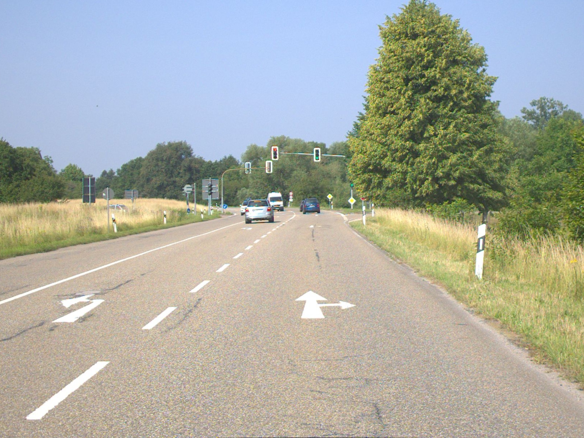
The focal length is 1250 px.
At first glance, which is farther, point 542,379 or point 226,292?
point 226,292

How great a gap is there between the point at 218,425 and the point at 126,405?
1.13 meters

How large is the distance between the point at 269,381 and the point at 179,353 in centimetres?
207

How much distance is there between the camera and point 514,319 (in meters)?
14.7

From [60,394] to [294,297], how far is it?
9.48 metres

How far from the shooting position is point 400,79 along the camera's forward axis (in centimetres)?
7733

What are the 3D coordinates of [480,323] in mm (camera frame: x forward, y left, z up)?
(15026, -2268, -1244)

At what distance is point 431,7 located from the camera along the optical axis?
7833 centimetres

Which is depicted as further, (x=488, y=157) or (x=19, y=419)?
(x=488, y=157)

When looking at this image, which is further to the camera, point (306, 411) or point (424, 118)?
point (424, 118)

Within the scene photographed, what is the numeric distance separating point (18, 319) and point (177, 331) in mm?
2751

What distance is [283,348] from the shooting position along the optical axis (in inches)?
495

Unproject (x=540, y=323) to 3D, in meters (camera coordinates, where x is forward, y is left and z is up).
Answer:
(13.85, -2.76, -1.15)

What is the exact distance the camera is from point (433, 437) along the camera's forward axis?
7.98m

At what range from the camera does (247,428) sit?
8.22 meters

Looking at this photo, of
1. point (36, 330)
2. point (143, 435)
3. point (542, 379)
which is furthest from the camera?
point (36, 330)

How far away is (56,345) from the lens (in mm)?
13024

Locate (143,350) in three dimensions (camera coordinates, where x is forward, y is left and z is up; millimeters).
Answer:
(12468, 1479, -1298)

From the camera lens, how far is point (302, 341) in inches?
519

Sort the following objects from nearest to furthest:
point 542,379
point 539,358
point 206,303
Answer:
point 542,379
point 539,358
point 206,303

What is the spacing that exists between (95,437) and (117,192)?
54233mm

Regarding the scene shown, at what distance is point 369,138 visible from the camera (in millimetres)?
77361

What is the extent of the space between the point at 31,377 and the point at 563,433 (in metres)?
4.71
